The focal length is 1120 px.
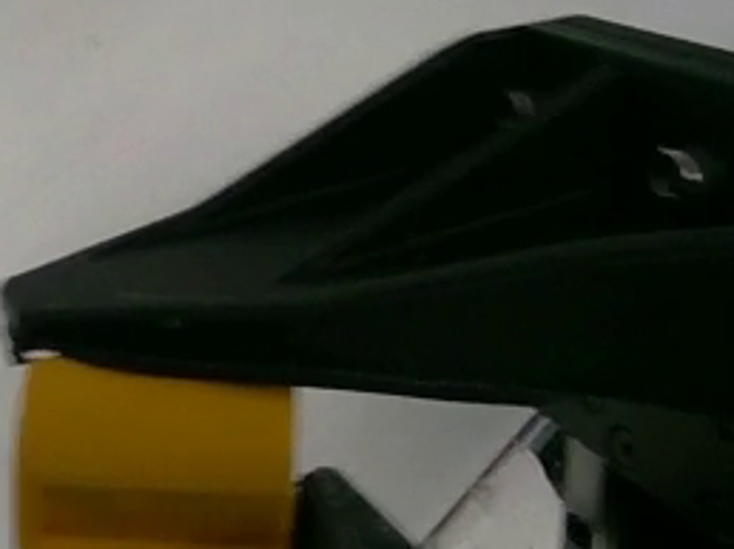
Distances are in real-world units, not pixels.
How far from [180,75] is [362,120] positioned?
0.678ft

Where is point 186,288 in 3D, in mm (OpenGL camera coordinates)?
(-20, -2, -124)

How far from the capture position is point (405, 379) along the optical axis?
0.386 feet

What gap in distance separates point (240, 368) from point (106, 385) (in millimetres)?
16

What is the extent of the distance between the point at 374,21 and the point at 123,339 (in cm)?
28.5

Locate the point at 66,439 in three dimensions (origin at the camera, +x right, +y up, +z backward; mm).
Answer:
(-33, -18, -119)

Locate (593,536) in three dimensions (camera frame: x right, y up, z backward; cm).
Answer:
(3.6, -4.3, -18.7)

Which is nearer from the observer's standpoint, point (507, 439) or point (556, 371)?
point (556, 371)

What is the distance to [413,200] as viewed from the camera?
0.433 ft

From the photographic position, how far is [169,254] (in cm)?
13.4

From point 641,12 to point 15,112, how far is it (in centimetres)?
27.2

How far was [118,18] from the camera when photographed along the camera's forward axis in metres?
0.329

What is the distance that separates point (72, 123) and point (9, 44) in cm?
2.9

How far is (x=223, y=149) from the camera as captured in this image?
0.355m

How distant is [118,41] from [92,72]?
0.013 m

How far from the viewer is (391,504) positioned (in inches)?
16.26

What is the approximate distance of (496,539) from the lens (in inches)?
17.49

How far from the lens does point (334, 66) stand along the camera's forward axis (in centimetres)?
38.1

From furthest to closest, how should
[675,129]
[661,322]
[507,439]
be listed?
[507,439] → [675,129] → [661,322]

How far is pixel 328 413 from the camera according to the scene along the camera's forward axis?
0.391 meters

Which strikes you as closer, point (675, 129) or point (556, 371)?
point (556, 371)

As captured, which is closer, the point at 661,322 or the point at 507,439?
the point at 661,322

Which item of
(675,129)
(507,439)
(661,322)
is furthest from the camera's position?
(507,439)
